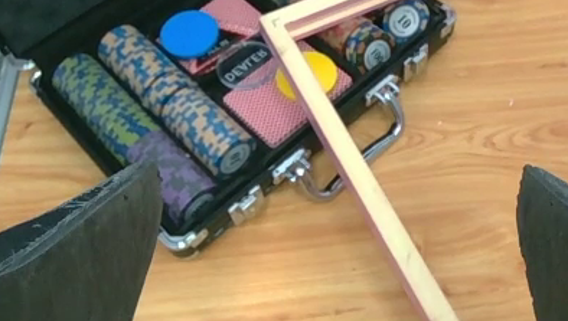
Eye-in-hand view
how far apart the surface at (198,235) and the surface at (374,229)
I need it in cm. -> 12.0 cm.
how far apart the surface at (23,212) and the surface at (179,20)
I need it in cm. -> 20.0 cm.
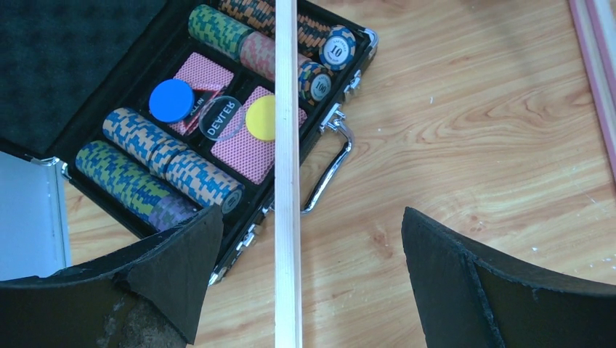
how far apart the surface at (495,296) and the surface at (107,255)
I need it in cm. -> 10.3 cm.
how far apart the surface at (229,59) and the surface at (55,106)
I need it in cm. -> 18.1 cm.
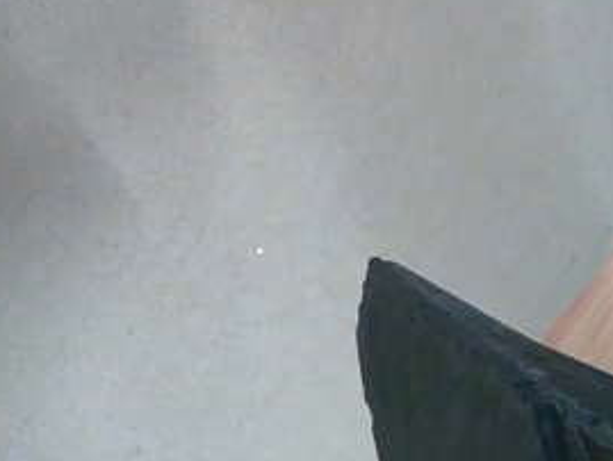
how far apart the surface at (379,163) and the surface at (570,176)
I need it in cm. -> 9.1 cm.
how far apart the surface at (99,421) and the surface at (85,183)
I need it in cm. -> 5.1 cm.
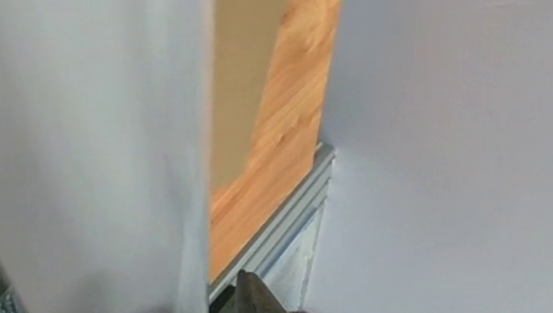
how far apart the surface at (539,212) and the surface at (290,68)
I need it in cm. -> 30.0 cm.
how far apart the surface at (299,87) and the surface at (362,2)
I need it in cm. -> 13.3 cm.
